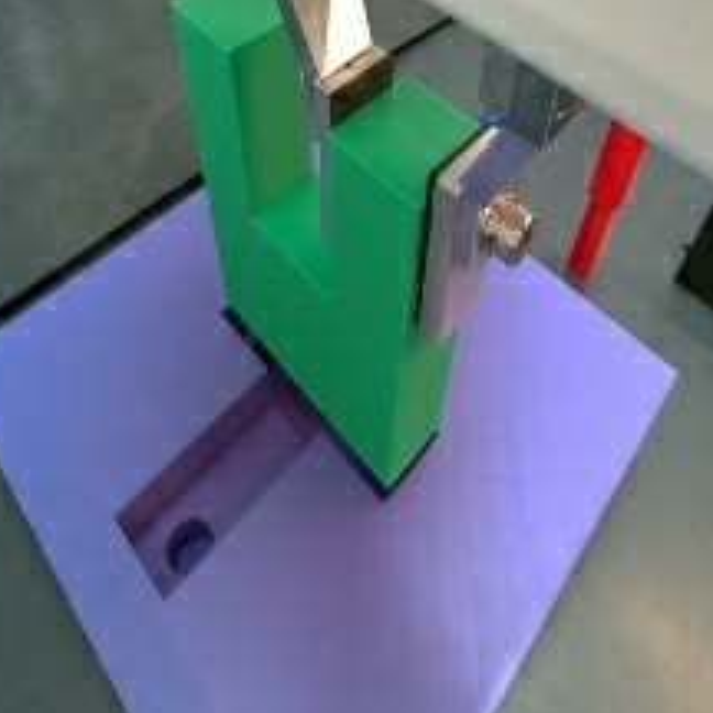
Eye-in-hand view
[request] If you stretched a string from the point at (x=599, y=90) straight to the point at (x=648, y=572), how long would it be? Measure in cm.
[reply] It comes to 23.1 cm.
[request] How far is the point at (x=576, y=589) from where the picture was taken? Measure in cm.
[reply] Maybe 23.7 cm.
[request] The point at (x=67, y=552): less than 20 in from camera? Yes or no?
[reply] Yes
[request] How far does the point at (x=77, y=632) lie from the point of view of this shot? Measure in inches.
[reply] It's roughly 8.8 in from the lens.
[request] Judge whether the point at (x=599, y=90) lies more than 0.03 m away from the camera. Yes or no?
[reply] Yes
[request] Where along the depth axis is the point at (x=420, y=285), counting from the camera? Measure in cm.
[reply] Depth: 13.7 cm.
